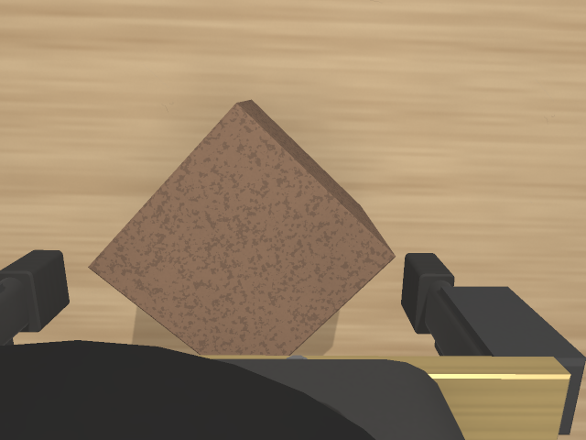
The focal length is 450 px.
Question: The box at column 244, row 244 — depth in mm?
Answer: 153 mm

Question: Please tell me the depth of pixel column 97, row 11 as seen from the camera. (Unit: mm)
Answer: 201 mm

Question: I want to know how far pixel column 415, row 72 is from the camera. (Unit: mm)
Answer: 211 mm

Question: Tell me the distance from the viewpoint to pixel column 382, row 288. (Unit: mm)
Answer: 241 mm

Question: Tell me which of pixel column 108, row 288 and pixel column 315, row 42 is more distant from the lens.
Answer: pixel column 108, row 288

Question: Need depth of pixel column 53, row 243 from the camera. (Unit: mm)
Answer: 230 mm

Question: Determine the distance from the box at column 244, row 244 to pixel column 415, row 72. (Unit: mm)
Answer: 122 mm

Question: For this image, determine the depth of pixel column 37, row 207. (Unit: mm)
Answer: 224 mm

